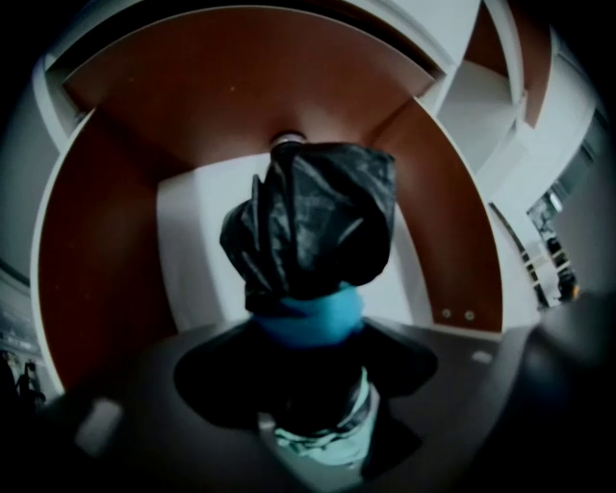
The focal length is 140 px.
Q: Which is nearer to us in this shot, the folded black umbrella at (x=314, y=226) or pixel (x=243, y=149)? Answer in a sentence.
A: The folded black umbrella at (x=314, y=226) sits closer.
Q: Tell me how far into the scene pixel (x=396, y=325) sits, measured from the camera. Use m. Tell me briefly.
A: About 0.072 m.
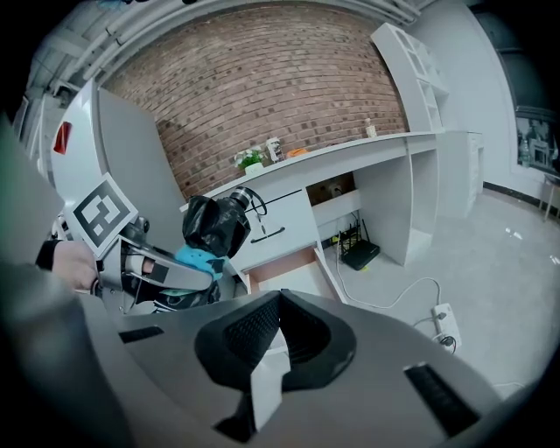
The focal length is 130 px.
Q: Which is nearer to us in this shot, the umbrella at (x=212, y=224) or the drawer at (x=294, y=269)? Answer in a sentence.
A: The umbrella sits closer.
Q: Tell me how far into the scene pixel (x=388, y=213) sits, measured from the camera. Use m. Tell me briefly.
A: About 0.630 m.
